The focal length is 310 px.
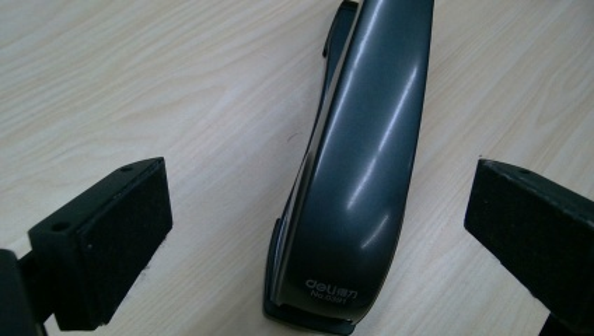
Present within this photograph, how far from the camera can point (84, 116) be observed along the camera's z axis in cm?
18.7

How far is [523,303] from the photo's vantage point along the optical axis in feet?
0.576

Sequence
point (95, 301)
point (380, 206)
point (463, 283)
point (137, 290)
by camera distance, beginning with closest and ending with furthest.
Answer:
point (95, 301), point (380, 206), point (137, 290), point (463, 283)

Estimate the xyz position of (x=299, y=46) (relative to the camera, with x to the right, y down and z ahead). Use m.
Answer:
(0.002, -0.093, 0.231)

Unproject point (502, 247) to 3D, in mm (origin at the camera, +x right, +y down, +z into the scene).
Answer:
(56, 21, 82)

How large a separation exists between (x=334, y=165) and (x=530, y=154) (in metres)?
0.184

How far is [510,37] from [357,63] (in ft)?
0.743

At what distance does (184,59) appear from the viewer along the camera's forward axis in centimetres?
21.3

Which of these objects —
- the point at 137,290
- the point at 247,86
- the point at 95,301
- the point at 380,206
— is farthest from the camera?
the point at 247,86

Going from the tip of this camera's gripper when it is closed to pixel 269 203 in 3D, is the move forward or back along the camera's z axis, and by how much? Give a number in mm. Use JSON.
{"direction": "forward", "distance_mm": 68}

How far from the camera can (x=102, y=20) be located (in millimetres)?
219

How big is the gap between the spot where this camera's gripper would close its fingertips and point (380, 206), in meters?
0.025

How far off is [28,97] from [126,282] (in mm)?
185

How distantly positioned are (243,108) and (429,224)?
0.140 m

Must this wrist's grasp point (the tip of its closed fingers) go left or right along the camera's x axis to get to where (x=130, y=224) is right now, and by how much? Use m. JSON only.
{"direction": "left", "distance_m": 0.051}

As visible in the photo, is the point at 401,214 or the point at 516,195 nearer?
the point at 516,195

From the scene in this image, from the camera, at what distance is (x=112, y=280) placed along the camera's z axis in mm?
67

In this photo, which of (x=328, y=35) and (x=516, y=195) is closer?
(x=516, y=195)

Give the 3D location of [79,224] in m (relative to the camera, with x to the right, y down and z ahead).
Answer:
(-0.042, 0.011, 0.059)

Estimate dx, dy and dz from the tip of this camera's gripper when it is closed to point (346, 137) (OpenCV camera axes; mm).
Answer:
(10, -14, 8)

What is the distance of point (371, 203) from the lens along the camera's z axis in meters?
0.115

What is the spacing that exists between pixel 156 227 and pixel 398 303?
138 millimetres

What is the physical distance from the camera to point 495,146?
0.217 meters

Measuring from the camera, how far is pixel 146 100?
0.646ft

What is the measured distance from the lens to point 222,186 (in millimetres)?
180

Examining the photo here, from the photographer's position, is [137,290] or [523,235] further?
[137,290]

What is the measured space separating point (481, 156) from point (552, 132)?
2.75 inches
